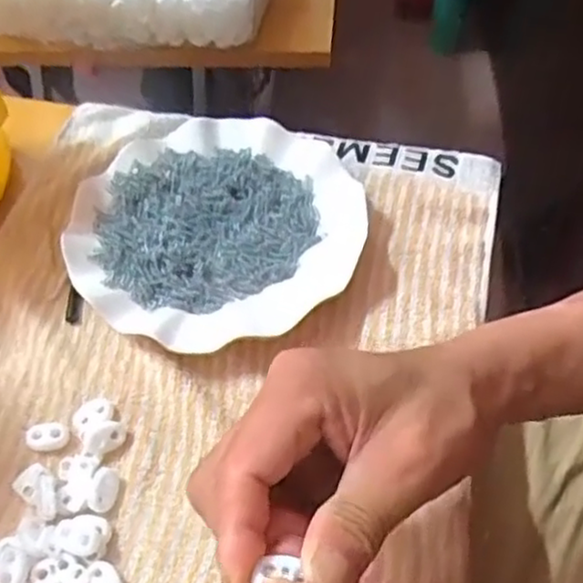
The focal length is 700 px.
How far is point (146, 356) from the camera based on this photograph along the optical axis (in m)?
0.396

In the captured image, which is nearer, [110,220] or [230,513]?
[230,513]

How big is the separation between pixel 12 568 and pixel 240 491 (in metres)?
0.156

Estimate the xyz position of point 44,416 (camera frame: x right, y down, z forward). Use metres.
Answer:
(-0.136, 0.069, 0.374)

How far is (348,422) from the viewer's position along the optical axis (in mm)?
244

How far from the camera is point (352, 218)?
434 millimetres

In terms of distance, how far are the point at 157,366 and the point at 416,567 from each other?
175mm

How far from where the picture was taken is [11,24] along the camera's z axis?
58.8cm

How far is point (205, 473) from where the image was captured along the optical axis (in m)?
0.249

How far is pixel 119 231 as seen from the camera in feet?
1.446

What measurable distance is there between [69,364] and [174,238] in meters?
0.102

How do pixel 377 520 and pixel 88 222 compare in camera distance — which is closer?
pixel 377 520

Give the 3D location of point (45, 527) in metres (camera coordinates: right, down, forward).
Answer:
(-0.121, 0.116, 0.331)

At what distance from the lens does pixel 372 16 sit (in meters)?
1.302

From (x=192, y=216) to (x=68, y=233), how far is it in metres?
0.078

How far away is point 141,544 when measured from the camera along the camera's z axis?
0.332m

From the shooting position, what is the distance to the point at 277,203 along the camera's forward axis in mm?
455

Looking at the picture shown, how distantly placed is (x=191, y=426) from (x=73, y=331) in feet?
0.326

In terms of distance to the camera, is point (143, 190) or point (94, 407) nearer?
point (94, 407)

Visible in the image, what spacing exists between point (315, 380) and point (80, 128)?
0.362 m

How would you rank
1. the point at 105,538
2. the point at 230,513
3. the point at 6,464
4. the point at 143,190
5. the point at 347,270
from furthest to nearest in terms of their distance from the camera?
1. the point at 143,190
2. the point at 347,270
3. the point at 6,464
4. the point at 105,538
5. the point at 230,513

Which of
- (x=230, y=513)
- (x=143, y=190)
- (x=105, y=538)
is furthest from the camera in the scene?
(x=143, y=190)

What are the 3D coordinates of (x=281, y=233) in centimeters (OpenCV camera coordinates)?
(-0.7, -3.6, 44.2)
